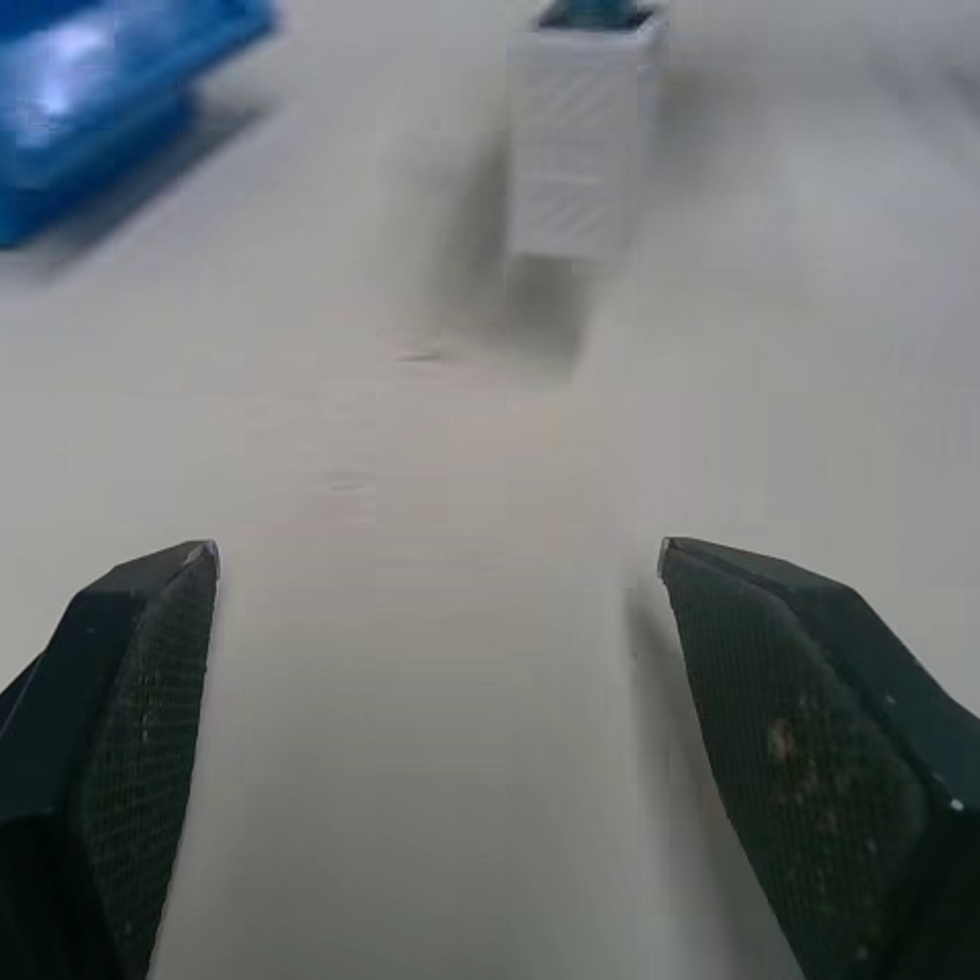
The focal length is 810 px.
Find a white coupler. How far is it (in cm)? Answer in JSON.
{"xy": [586, 127], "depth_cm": 12.5}
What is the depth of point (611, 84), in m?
0.12
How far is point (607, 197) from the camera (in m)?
0.13
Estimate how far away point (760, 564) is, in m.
0.08
